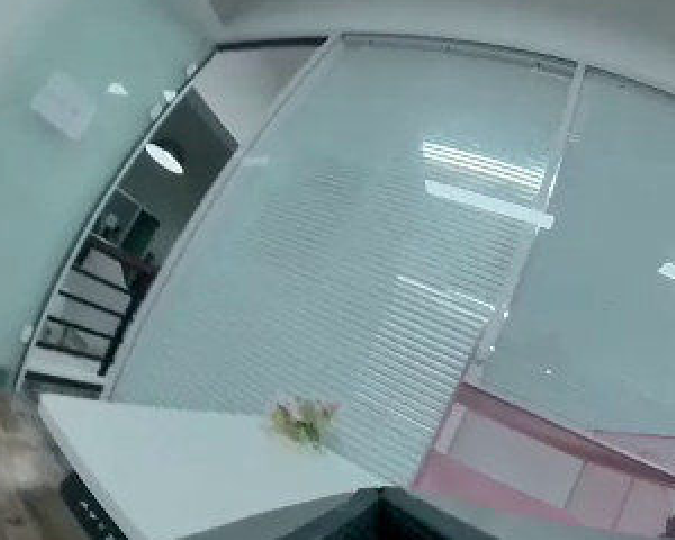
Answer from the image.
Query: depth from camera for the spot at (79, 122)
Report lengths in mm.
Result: 1416
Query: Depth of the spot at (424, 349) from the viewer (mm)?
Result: 805
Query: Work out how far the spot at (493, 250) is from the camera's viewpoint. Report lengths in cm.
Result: 85.2
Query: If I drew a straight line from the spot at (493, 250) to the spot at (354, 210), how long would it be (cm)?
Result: 43.0
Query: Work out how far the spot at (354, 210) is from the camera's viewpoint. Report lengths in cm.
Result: 104.5
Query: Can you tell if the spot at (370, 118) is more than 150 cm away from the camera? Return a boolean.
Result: False
